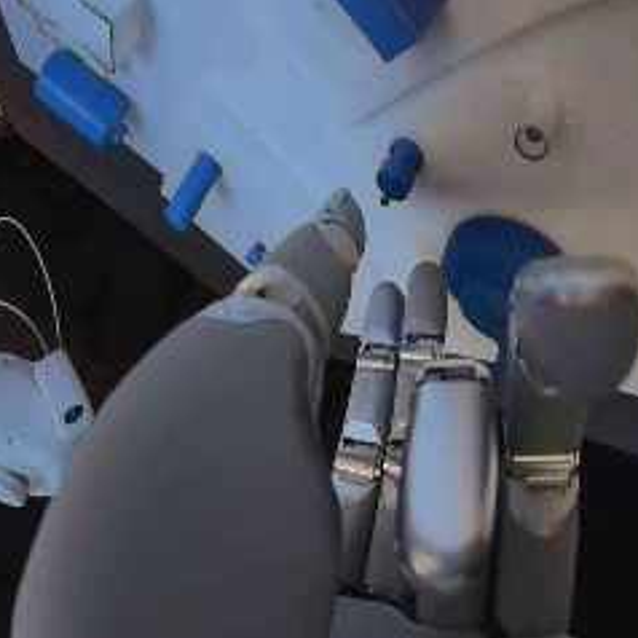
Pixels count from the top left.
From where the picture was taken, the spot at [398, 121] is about thirteen centimetres away.
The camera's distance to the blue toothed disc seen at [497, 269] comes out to fourteen centimetres.
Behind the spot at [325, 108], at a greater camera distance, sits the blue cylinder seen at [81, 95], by five centimetres.
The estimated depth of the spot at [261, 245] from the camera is twenty-seven centimetres.
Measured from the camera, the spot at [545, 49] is eight centimetres away.
